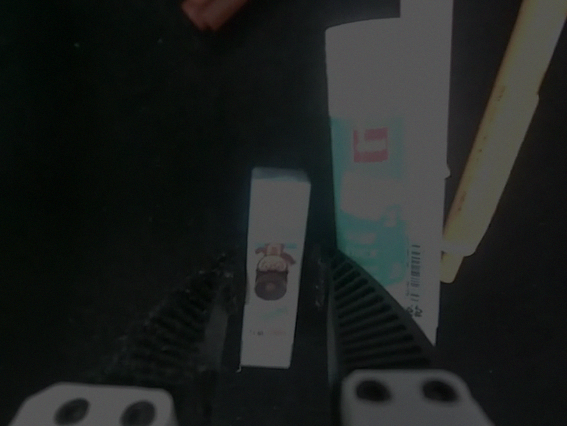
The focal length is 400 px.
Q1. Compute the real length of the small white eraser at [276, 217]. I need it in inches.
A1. 2.5 inches.

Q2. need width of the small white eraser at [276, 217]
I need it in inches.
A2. 0.6 inches.

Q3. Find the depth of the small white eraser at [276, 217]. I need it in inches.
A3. 4.4 inches.

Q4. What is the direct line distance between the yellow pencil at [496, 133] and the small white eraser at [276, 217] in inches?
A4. 2.6 inches.

